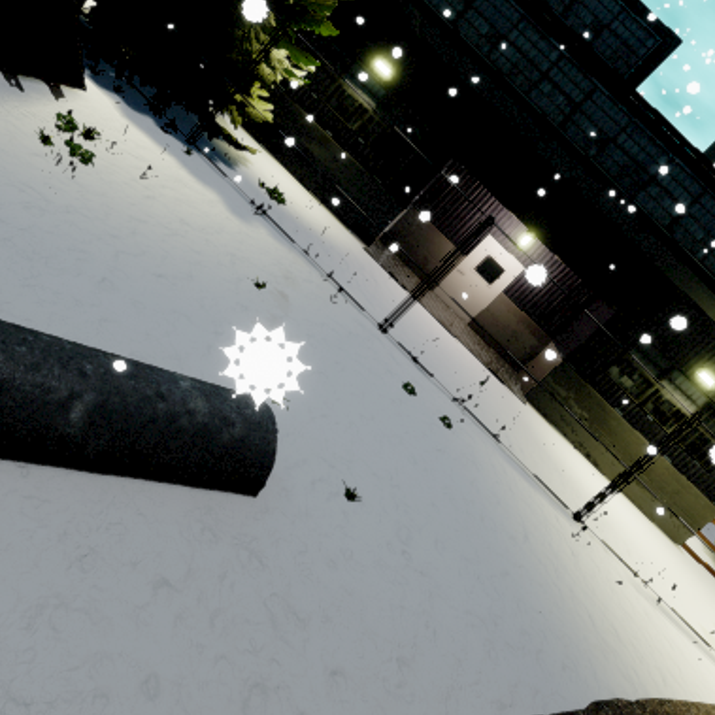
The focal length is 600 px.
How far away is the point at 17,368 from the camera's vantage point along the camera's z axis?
13.5 ft

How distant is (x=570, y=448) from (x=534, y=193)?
7.00 metres

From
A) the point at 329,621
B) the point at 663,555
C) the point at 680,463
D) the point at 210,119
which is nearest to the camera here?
the point at 329,621

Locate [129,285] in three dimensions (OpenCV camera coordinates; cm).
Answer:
(-248, -82, 666)

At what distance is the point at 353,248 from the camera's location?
50.8 feet

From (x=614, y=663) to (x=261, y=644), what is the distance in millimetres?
6316

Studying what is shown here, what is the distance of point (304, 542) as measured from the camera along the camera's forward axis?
5.84 m

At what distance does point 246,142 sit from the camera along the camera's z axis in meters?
15.4

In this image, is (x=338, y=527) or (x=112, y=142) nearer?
(x=338, y=527)

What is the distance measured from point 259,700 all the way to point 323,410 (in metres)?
3.85

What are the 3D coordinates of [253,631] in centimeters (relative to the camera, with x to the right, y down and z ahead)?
(-73, 191, 474)

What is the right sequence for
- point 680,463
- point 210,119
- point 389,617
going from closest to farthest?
point 389,617 < point 210,119 < point 680,463

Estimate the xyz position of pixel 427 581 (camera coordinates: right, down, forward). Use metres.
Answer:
(0.76, 2.32, 6.88)

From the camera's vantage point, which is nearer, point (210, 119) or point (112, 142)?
point (112, 142)

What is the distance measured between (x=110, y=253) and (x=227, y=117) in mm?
10543

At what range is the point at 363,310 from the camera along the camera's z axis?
12.0m

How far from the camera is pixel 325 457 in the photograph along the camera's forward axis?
23.4ft

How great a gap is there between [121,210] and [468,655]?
648 centimetres

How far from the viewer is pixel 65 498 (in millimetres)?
4310

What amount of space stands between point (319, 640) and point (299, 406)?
2895 millimetres

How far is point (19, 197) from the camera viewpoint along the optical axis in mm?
6315

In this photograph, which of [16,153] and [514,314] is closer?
[16,153]

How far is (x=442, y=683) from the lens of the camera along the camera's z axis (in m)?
5.89
